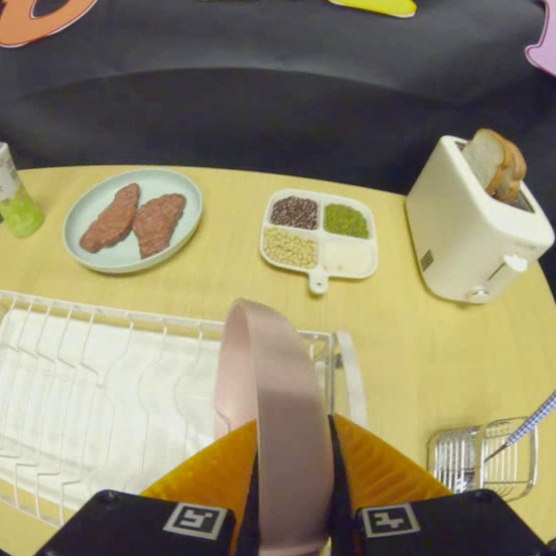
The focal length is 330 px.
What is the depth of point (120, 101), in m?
0.417
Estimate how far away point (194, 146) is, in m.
0.540
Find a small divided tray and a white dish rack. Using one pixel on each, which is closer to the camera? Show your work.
Small divided tray: pixel (337, 255), depth ≈ 44.7 cm
White dish rack: pixel (78, 414), depth ≈ 25.9 cm
Comparison: 25.9 < 44.7
Closer to the camera: white dish rack
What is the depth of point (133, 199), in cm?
42.8
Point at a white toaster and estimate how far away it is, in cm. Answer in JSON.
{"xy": [480, 238], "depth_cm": 32.8}
